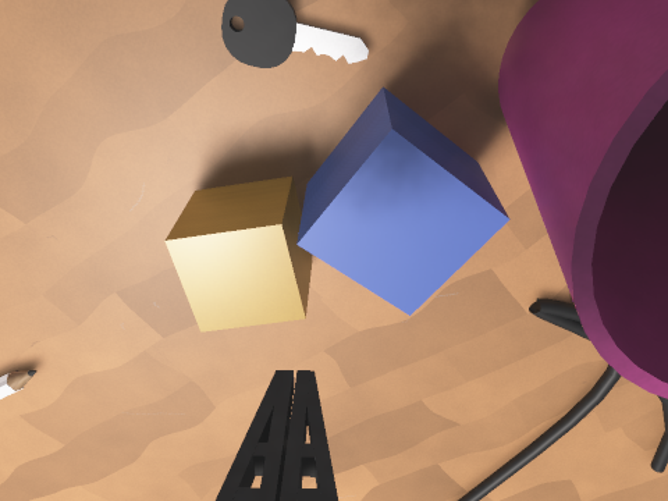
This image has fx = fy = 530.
### What's the depth to the point at (74, 330)? Roughly is fine.
21 centimetres.

### Tell me how far into the scene the cube @ (398, 205) sits, measured from the camera. Roughly is fine.
13 centimetres.

### distance from the cube @ (398, 205) to the block @ (242, 255)? Roughly is fine.
5 centimetres.

### For this photo, is the point at (521, 444) or the point at (245, 125) closer to the camera?
The point at (245, 125).

### Can you tell how far the block @ (242, 255) is from the camera? Roughly is fine.
15 centimetres.

### Which of the two, the point at (383, 380) or the key @ (281, 35), is further from the camera?
The point at (383, 380).

### What's the depth of the point at (92, 121) in this frame? Roughly is fine.
16 centimetres.

